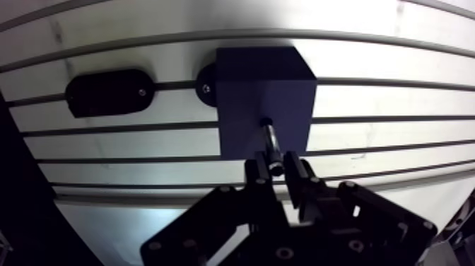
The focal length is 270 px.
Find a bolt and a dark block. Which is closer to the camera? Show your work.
Bolt: pixel (154, 245), depth ≈ 9.2 cm
Dark block: pixel (266, 79), depth ≈ 18.9 cm
Comparison: 9.2 < 18.9
Closer: bolt
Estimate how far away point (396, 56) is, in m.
0.242
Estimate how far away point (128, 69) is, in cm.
25.3
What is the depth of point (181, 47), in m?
0.243
